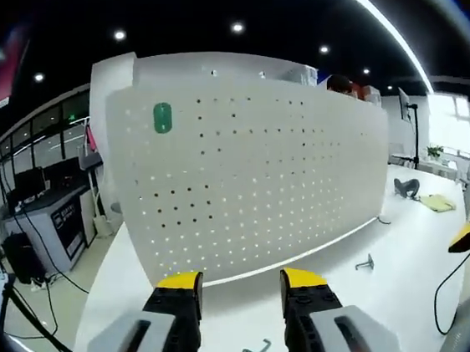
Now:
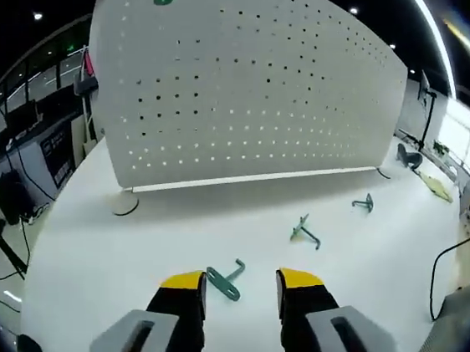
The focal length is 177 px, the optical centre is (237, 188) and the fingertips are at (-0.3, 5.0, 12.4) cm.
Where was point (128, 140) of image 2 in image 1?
[153, 243]
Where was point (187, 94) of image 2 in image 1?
[201, 203]
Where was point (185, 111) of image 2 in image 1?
[201, 217]
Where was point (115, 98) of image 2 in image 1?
[138, 210]
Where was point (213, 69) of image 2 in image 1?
[220, 178]
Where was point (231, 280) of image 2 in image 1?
out of view
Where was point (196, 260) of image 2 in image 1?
[232, 345]
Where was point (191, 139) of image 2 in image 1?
[211, 239]
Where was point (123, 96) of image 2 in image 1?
[144, 208]
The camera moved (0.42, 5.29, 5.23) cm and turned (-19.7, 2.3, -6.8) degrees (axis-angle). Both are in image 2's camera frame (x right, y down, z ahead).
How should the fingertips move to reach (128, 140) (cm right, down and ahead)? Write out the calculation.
Same point in image 1: (153, 243)
Lens distortion: too large to triangulate
Depth ≈ 21.8 cm
Right of the camera ≈ -16.1 cm
Down from the camera ≈ -7.2 cm
Offset = (right, down, depth) - fingertips = (-16.1, -7.2, 21.8) - (-0.3, 5.0, 12.4) = (-15.8, -12.2, 9.4) cm
Between the fingers? no
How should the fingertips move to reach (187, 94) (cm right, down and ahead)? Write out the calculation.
Same point in image 1: (201, 203)
Lens distortion: too large to triangulate
Depth ≈ 20.8 cm
Right of the camera ≈ -6.7 cm
Down from the camera ≈ -12.7 cm
Offset = (right, down, depth) - fingertips = (-6.7, -12.7, 20.8) - (-0.3, 5.0, 12.4) = (-6.4, -17.7, 8.4) cm
Between the fingers? no
